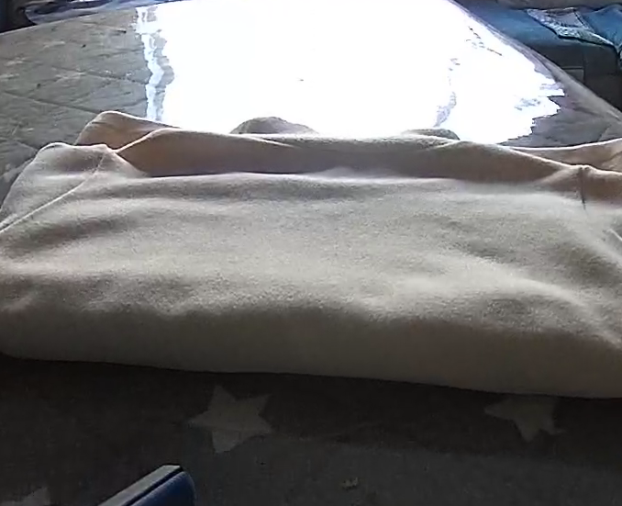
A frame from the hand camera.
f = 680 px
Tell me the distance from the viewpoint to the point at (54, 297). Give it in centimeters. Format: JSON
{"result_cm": 20.8}
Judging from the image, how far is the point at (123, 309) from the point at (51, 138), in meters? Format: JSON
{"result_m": 0.227}
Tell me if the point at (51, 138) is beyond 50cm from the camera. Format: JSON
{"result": false}
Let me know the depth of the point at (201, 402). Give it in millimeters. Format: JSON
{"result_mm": 200}
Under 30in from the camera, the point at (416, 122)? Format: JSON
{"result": true}
